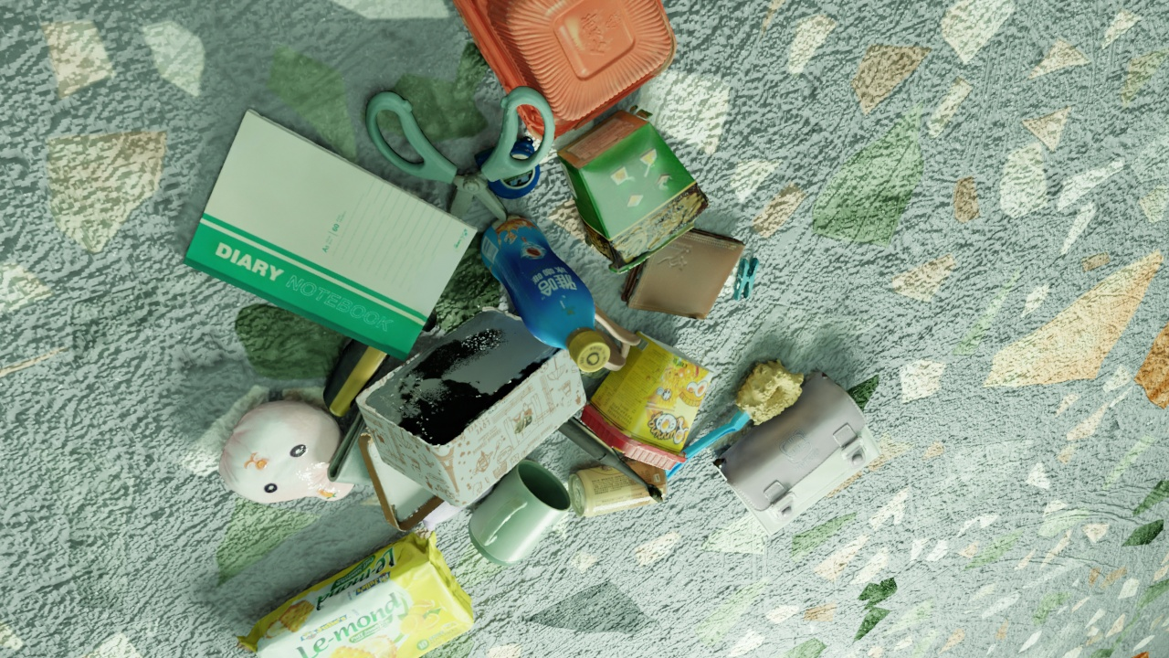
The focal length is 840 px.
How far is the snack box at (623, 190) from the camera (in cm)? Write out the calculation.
Opposite edges: (586, 132), (666, 245)
True size ≈ 13.2 cm
Apparent size = sqrt((666 - 586)^2 + (245 - 132)^2) = 138 px
Depth = focal length * true size / apparent size = 840 * 13.2 / 138 = 80.3 cm
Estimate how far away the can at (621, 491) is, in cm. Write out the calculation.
Opposite edges: (570, 496), (666, 477)
True size ≈ 12.3 cm
Apparent size = sqrt((666 - 570)^2 + (496 - 477)^2) = 98 px
Depth = focal length * true size / apparent size = 840 * 12.3 / 98 = 105.4 cm
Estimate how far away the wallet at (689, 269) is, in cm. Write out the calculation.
Opposite edges: (630, 270), (720, 292)
True size ≈ 10.2 cm
Apparent size = sqrt((720 - 630)^2 + (292 - 270)^2) = 93 px
Depth = focal length * true size / apparent size = 840 * 10.2 / 93 = 92.1 cm
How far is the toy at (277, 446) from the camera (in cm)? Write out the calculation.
Opposite edges: (225, 484), (351, 484)
True size ≈ 12.8 cm
Apparent size = 351 - 225 = 126 px
Depth = focal length * true size / apparent size = 840 * 12.8 / 126 = 85.3 cm
